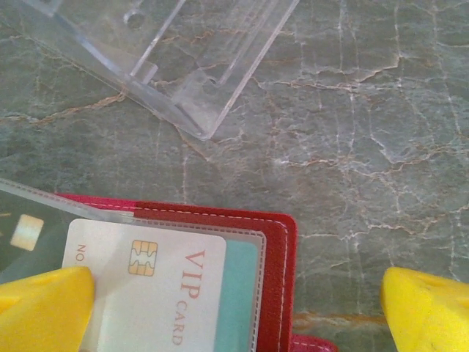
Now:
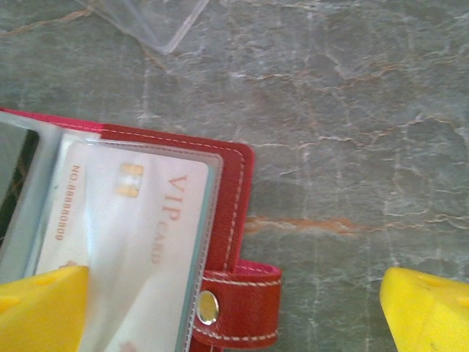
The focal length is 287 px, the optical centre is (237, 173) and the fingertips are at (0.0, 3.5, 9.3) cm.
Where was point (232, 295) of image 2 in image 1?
out of view
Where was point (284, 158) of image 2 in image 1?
[334, 249]
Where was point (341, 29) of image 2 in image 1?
[385, 111]
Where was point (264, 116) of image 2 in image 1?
[310, 205]
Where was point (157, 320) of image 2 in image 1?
out of view
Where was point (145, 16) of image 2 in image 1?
[180, 100]
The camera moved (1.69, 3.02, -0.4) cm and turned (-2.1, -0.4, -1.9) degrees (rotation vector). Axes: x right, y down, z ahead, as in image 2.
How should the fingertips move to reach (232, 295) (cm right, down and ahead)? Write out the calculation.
Same point in image 1: out of view, so can't triangulate
Estimated depth ~ 8.8 cm
Right of the camera = (x - centre x) * depth / focal length = (232 - 237) * 8.8 / 287 = -0.2 cm
Down from the camera = (y - centre y) * depth / focal length = (295 - 173) * 8.8 / 287 = 3.7 cm
From the fingertips = (right, down, depth) - fingertips = (-0.2, 3.7, 8.8) - (0.0, 3.5, 9.3) = (-0.2, 0.2, -0.5) cm
Between the fingers? yes
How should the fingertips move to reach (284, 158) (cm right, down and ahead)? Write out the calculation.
Same point in image 1: (334, 249)
Lens distortion: small
Without the rotation = (334, 249) rotated by (2.1, 0.4, 1.9) degrees = (333, 241)
Parallax in y = 241 - 158 = 83 px
Pixels from centre = 241 - 173 = 68 px
Depth = (focal length * move down - pixels from centre * move ahead) / parallax = (287 * 3.02 - 68 * (-0.4)) / 83 = (866.74 - (-27.2)) / 83 = 893.94 / 83 = 10.8 cm
Right of the camera = (x - centre x) * depth / focal length = (284 - 237) * 10.8 / 287 = 1.8 cm
Down from the camera = (y - centre y) * depth / focal length = (158 - 173) * 10.8 / 287 = -0.6 cm
From the fingertips = (right, down, depth) - fingertips = (1.8, -0.6, 10.8) - (0.0, 3.5, 9.3) = (1.8, -4.1, 1.5) cm
Between the fingers? no
